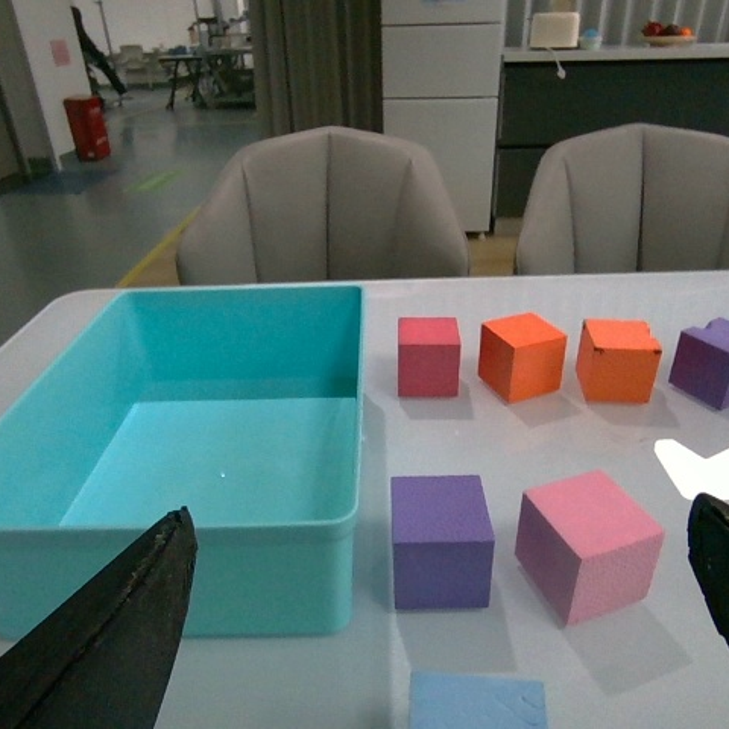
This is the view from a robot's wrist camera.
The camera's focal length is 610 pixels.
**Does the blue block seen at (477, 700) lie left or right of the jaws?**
right

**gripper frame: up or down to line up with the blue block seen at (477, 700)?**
down

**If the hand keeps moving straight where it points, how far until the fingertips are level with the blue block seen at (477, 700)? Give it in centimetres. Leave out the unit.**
8

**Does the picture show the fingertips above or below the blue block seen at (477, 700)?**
above

